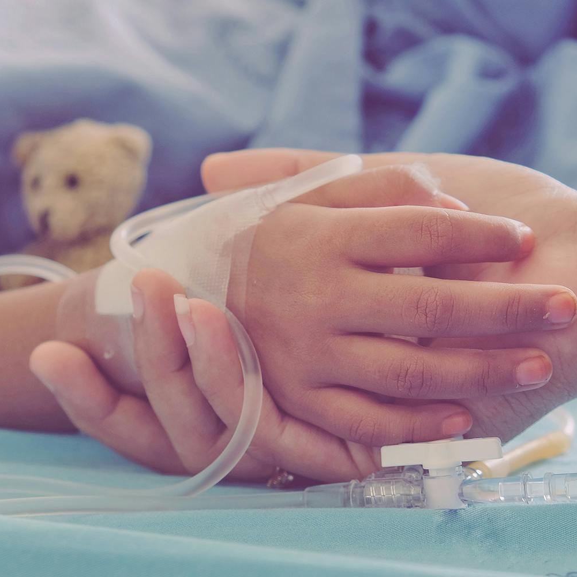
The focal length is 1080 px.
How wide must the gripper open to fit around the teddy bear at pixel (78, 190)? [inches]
~2.2 inches.
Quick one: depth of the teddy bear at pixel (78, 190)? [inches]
~18.4 inches.
